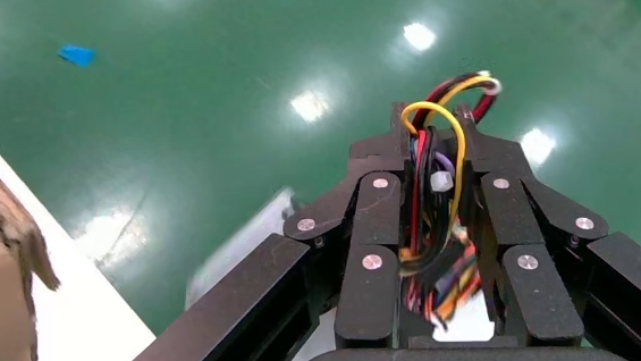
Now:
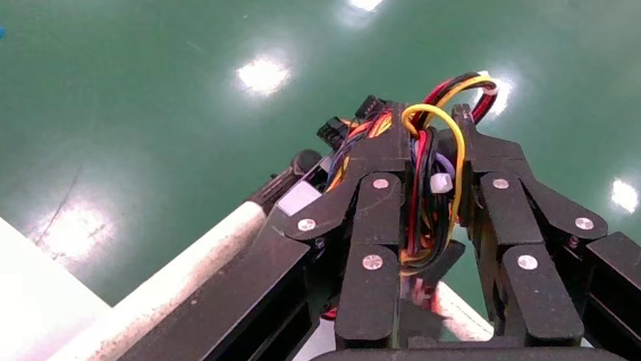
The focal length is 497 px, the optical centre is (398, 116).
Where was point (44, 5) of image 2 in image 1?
[131, 31]
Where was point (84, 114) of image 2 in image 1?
[154, 138]
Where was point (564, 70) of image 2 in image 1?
[619, 134]
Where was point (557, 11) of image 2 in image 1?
[615, 72]
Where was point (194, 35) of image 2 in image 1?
[262, 70]
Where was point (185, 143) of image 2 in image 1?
[243, 176]
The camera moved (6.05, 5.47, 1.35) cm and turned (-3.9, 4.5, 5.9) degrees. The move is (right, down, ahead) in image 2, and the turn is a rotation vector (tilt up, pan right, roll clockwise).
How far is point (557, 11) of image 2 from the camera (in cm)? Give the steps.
In image 1: (615, 72)
Lens distortion: small
Corrected for the turn = (615, 72) rotated by (3.9, -4.5, -5.9) degrees = (565, 20)
Shift in y = 20 - 11 = 9 px, too small to triangulate
Estimated depth ≈ 326.6 cm
